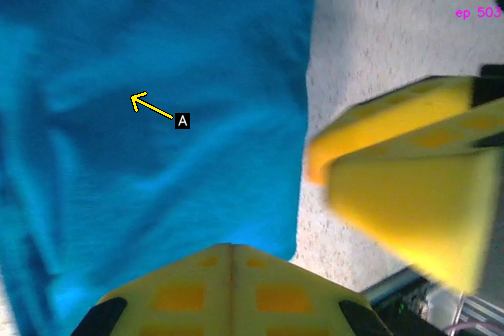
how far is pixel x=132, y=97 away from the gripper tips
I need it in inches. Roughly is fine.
approx. 3 in

